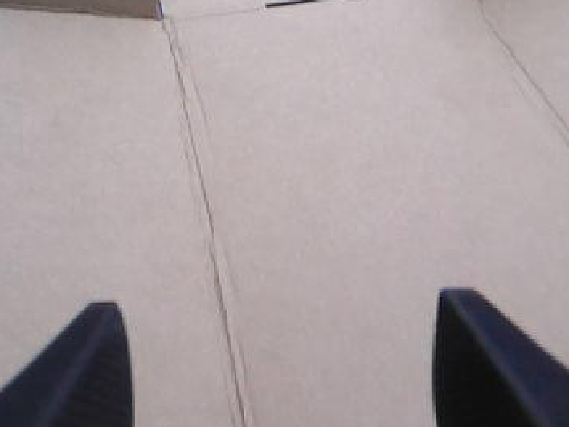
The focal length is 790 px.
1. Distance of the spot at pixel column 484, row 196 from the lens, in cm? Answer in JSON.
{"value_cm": 36.2}
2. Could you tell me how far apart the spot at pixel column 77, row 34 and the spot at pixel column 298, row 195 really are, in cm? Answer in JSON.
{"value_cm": 17.3}
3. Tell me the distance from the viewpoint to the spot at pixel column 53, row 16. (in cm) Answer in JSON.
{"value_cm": 45.1}
